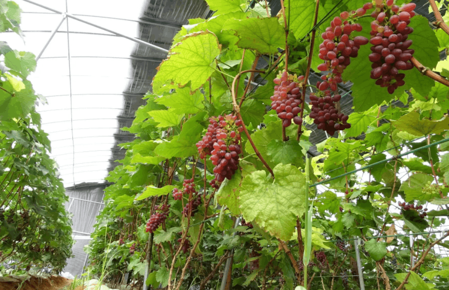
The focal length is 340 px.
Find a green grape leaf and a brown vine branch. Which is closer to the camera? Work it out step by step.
Green grape leaf: pixel (274, 200), depth ≈ 81.1 cm
Brown vine branch: pixel (240, 117), depth ≈ 93.8 cm
Depths: 81.1 < 93.8
Closer to the camera: green grape leaf
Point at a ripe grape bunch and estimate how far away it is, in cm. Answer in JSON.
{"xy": [340, 46], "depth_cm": 66.8}
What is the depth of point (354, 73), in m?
0.819
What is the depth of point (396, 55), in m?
0.615
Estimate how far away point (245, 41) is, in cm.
99.2
